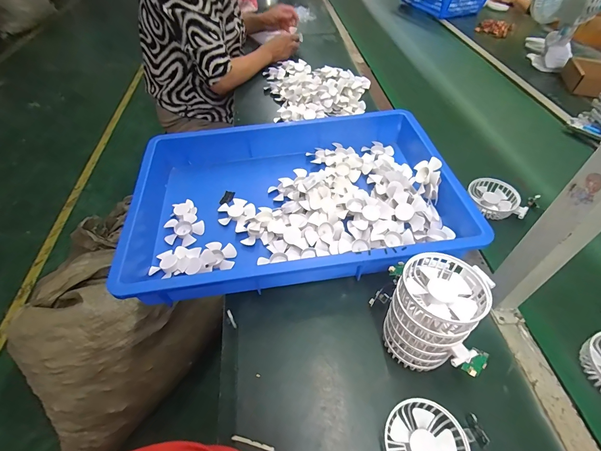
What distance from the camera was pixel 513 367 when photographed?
1.329ft

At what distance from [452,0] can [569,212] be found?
1.259 m

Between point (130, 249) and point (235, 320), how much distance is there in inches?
9.31

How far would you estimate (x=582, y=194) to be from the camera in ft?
0.994

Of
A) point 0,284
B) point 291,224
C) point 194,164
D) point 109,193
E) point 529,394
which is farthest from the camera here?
point 109,193

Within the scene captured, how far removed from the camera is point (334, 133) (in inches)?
26.62

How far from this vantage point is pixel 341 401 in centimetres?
39.5

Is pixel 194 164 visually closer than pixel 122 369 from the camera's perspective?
Yes

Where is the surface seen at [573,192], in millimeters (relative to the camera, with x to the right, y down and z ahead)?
(279, -33, 312)

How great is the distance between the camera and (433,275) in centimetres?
35.5

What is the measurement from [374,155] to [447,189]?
0.192m

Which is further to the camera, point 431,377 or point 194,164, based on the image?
point 194,164

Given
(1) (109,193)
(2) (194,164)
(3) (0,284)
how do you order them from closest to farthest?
(2) (194,164), (3) (0,284), (1) (109,193)

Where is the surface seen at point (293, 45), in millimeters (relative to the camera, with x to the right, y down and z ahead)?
(-23, -592, 1002)

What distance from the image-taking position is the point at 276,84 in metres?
0.875

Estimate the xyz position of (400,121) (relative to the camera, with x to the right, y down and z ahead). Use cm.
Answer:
(21.6, -22.5, 66.0)

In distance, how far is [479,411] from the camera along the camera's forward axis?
0.383 meters

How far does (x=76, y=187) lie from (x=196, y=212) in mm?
1361

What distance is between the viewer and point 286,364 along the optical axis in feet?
1.407

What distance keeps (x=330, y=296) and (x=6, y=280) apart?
1.418 m

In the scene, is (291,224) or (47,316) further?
(47,316)

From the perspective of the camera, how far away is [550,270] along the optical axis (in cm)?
38.0

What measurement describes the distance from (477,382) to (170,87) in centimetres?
101.0
